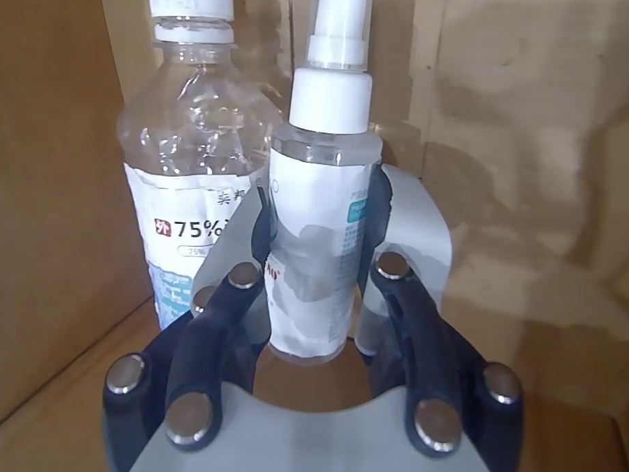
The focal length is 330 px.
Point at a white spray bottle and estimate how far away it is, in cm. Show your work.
Position in the image: (323, 155)
Edge pixels: (270, 159), (371, 171)
Span in pixels = sqrt((371 - 270)^2 + (171 - 159)^2) = 102 px
Physical span ≈ 3.2 cm
Depth = focal length * physical span / span in pixels = 330 * 3.2 / 102 = 10.4 cm
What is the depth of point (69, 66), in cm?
16.1
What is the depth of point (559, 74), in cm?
10.6
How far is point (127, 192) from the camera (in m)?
0.202
